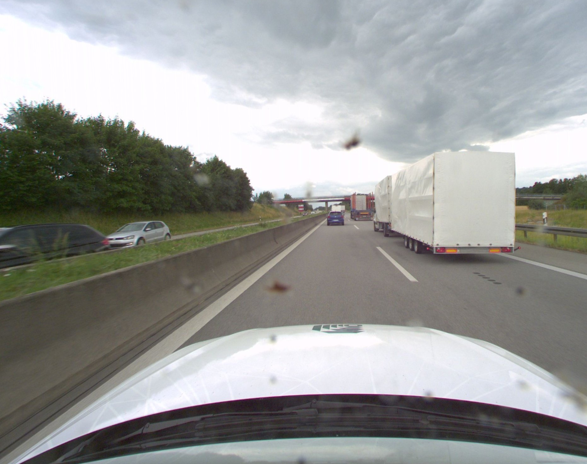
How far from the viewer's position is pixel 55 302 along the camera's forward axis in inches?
125

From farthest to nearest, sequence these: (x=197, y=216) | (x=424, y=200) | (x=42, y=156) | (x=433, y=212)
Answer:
(x=197, y=216), (x=42, y=156), (x=424, y=200), (x=433, y=212)

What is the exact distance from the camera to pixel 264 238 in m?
10.8

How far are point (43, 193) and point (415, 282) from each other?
92.4 ft

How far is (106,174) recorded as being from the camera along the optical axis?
106 feet

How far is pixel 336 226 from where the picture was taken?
91.5ft

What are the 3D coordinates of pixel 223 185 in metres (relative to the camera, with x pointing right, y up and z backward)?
(-12.72, 8.71, -59.32)

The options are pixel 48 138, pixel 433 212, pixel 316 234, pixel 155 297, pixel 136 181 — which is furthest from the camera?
pixel 136 181

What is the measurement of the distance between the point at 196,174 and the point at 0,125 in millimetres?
25873

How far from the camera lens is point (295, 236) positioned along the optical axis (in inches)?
649

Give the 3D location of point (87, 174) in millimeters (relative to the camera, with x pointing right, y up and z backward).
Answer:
(-16784, 4821, -27544)

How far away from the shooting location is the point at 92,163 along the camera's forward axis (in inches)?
1178

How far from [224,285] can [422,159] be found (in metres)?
6.56

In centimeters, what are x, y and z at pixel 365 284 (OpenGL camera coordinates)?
(150, -105, -615)

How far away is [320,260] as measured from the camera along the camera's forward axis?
9411mm

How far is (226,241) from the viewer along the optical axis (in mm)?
7662

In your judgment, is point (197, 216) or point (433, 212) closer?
point (433, 212)

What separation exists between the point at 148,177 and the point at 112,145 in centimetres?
550

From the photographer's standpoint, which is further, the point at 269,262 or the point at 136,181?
the point at 136,181

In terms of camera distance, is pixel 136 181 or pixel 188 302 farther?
pixel 136 181

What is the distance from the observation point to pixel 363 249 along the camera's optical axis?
1153 cm

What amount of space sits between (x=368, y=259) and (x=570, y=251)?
693 centimetres

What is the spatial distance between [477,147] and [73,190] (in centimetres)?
2961
